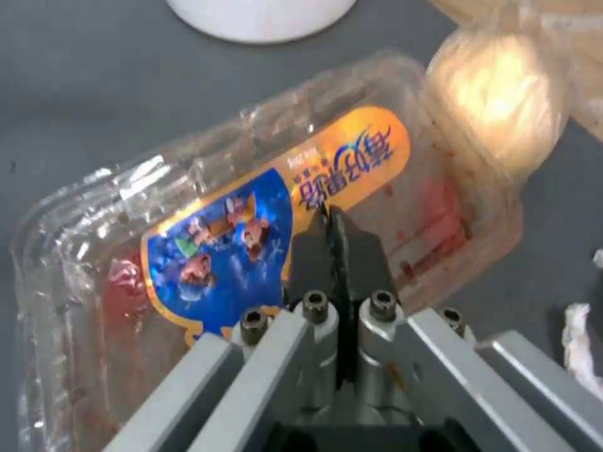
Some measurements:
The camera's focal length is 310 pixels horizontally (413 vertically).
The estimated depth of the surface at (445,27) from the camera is 0.253 m.
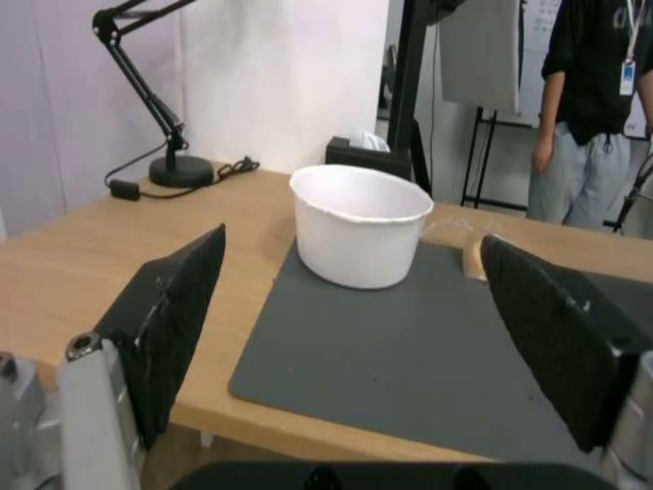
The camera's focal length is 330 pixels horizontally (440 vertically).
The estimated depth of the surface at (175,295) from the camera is 0.094 m.
